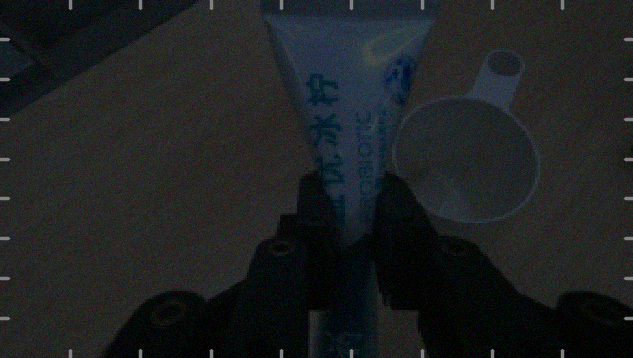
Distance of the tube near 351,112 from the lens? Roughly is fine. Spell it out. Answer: seventy-eight millimetres
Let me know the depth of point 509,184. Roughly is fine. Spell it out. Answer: one hundred ninety-two millimetres
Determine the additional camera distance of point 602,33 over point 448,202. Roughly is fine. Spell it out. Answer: fifty-four millimetres
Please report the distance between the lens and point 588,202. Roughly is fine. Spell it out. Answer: two hundred fifty millimetres
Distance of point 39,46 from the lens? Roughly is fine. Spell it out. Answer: one thousand one hundred ninety-six millimetres
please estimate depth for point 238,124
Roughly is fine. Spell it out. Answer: three hundred nine millimetres
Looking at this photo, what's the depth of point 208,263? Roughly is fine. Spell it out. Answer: two hundred fifty-nine millimetres
